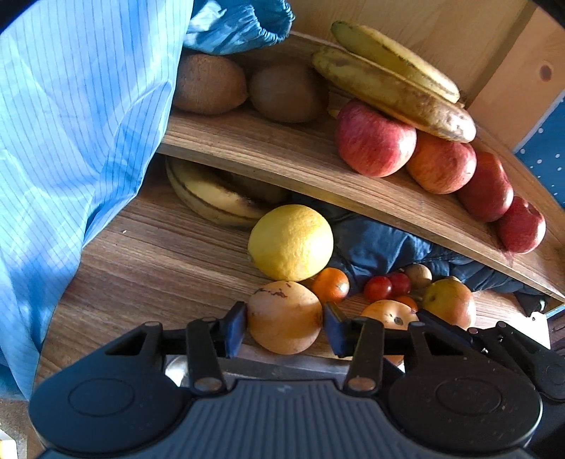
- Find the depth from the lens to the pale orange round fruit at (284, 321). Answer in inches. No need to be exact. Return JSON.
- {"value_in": 5}
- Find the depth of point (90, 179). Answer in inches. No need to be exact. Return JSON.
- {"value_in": 5}
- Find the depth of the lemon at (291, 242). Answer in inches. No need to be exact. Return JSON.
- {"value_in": 7}
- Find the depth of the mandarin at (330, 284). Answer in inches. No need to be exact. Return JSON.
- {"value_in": 7}
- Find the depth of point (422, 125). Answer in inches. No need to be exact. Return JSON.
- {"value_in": 6}
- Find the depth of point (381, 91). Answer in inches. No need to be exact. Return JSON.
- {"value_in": 5}
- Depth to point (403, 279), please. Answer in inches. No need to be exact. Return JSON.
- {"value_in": 9}
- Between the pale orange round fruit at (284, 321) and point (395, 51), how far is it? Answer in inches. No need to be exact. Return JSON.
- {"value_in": 7}
